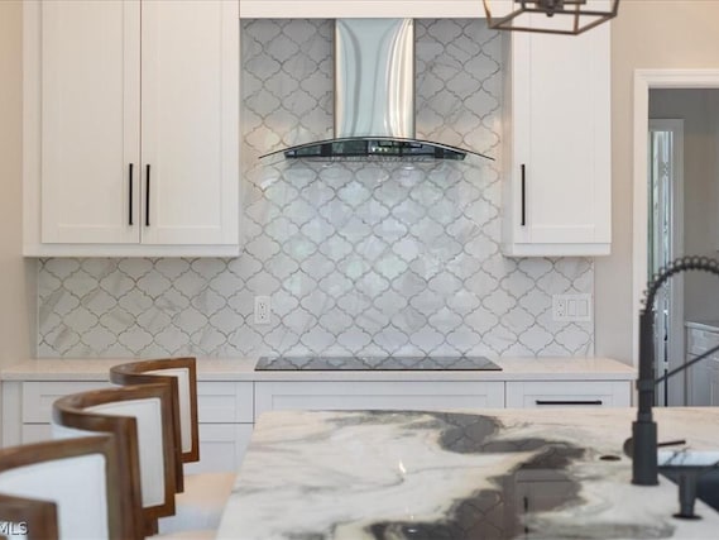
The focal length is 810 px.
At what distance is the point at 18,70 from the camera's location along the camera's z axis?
135 inches

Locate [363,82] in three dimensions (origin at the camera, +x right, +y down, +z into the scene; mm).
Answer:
(16, -823, 3552)

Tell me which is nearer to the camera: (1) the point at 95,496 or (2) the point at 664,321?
(1) the point at 95,496

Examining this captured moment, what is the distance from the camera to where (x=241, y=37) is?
3731 mm

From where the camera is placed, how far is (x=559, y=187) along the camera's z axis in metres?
3.54

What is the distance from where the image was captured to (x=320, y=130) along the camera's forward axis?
3.82m

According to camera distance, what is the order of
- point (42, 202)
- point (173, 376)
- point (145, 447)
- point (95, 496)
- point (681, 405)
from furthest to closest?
point (681, 405) > point (42, 202) > point (173, 376) > point (145, 447) > point (95, 496)

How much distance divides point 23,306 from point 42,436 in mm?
635

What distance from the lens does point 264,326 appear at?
3819 mm

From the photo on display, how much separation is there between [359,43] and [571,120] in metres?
0.99

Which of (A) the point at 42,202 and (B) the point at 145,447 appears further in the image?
(A) the point at 42,202

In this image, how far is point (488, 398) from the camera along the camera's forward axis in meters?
3.36

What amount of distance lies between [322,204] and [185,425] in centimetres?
168

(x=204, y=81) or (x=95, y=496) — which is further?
(x=204, y=81)

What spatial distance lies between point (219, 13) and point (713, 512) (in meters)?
2.86

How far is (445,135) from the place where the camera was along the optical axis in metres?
3.83

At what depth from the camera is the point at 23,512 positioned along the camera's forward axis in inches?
41.4

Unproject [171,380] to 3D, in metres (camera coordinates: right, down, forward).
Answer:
(-0.49, 0.29, 2.10)

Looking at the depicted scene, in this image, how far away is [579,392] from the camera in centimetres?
338

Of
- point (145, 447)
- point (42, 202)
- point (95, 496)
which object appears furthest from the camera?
point (42, 202)

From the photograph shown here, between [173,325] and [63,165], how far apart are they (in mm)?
884

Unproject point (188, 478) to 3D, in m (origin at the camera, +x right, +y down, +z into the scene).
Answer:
(-0.50, 0.61, 2.34)

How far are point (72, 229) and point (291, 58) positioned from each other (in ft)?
4.21
